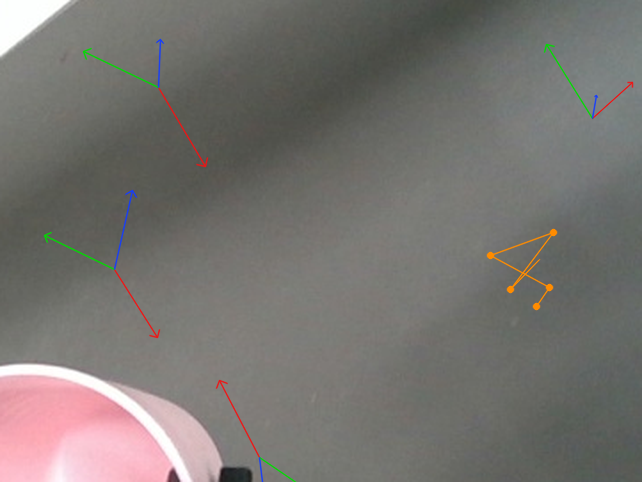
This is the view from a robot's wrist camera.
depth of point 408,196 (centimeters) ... 54.3
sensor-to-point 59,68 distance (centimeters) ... 54.6
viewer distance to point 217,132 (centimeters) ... 54.5
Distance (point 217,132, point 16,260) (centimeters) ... 19.8
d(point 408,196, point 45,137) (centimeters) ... 29.6
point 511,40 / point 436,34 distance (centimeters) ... 5.5
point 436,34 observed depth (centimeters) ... 54.3
